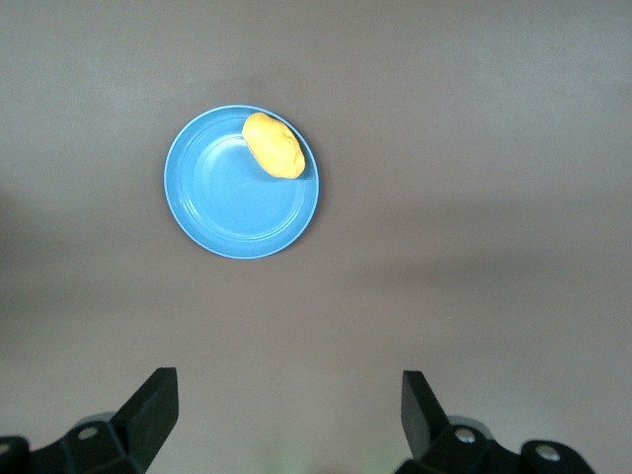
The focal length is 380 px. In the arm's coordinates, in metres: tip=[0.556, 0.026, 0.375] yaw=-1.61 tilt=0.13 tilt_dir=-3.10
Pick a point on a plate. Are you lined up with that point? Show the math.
Plate: at (228, 212)
Spot straight below the gripper: (304, 219)
Offset right in the image ≈ -0.102 m
Offset up in the image ≈ 0.009 m
Image right, in the arm's axes = (cos(yaw), sin(yaw)) = (cos(-1.61), sin(-1.61)) = (-0.039, -0.999)
Image up, in the arm's axes = (-sin(yaw), cos(yaw)) = (0.999, -0.039)
Move = offset right * image right + offset up * image up = -0.102 * (-0.039, -0.999) + 0.009 * (0.999, -0.039) = (0.013, 0.102) m
Target = tip + move = (0.556, 0.026) + (0.013, 0.102) = (0.569, 0.128) m
Distance to move = sqrt(0.013^2 + 0.102^2) = 0.103 m
Lined up (within 0.02 m)? 0.103 >= 0.02, so no
